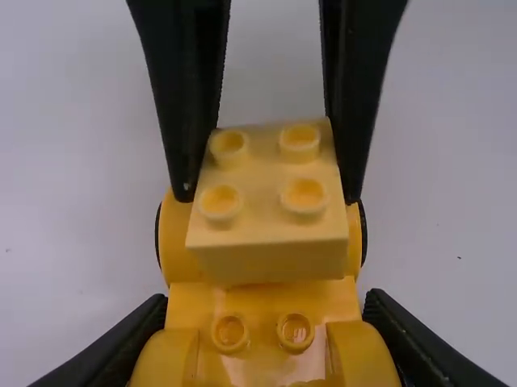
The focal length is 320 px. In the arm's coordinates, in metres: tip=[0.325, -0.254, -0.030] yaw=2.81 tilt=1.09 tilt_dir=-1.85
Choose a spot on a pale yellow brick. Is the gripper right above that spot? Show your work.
Pale yellow brick: pixel (271, 197)
Spot straight below the gripper: (267, 310)
Gap right in the picture ~ 0.005 m
Gap up in the picture ~ 0.010 m
Picture right, in the arm's axes = (cos(yaw), sin(yaw)) = (cos(2.81), sin(2.81)) = (-0.946, 0.326)
Picture up, in the arm's axes = (-sin(yaw), cos(yaw)) = (-0.326, -0.946)
Move = gap right * picture right + gap up * picture up = 0.005 * (-0.946, 0.326) + 0.010 * (-0.326, -0.946) = (-0.008, -0.008) m
Goal = tip + move = (0.325, -0.254) + (-0.008, -0.008) = (0.317, -0.262) m
Distance to move = sqrt((-0.008)**2 + (-0.008)**2) = 0.011 m
Lined up (within 0.02 m)? 0.011 < 0.02, so yes
